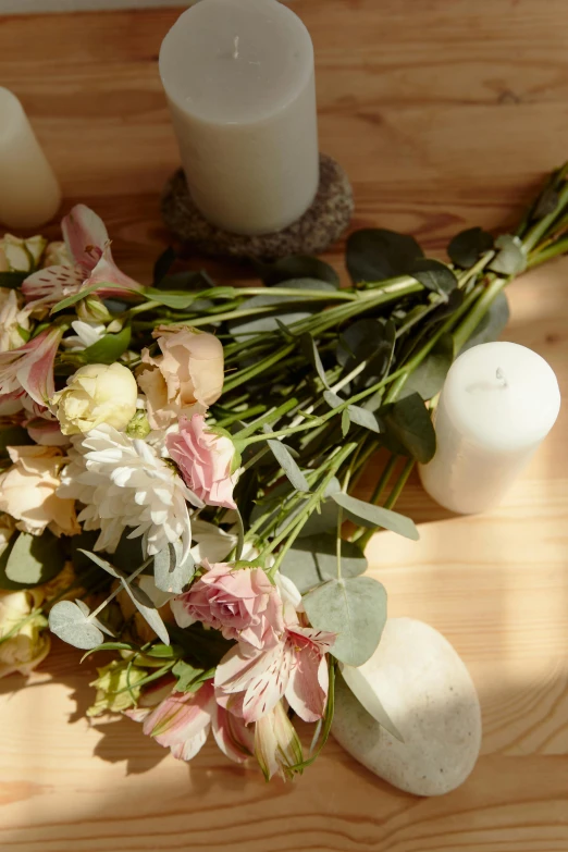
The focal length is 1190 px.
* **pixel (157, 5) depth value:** 32.9 inches
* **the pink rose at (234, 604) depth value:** 20.6 inches
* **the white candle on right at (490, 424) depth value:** 22.9 inches
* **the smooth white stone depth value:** 25.7 inches
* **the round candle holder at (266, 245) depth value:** 29.0 inches
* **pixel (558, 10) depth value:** 31.7 inches
